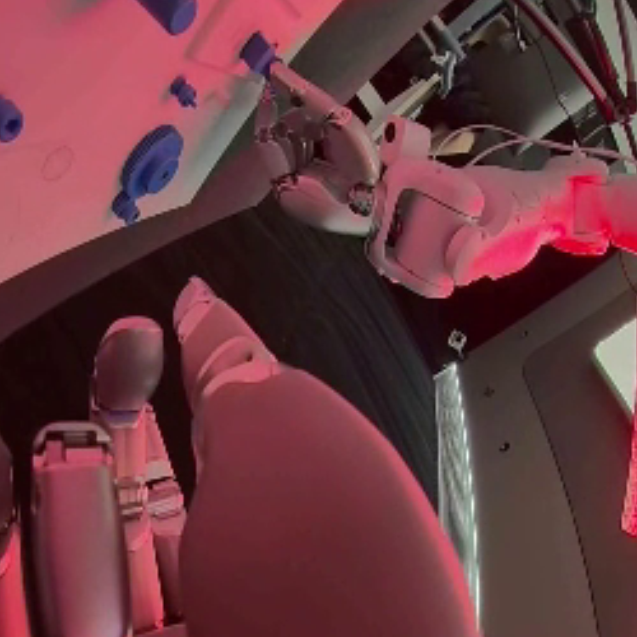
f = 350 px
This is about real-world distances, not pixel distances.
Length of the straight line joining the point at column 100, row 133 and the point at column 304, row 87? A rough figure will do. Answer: roughly 174 millimeters
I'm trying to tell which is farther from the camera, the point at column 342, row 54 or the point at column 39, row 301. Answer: the point at column 342, row 54
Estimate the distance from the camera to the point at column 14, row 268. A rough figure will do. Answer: roughly 190 millimeters
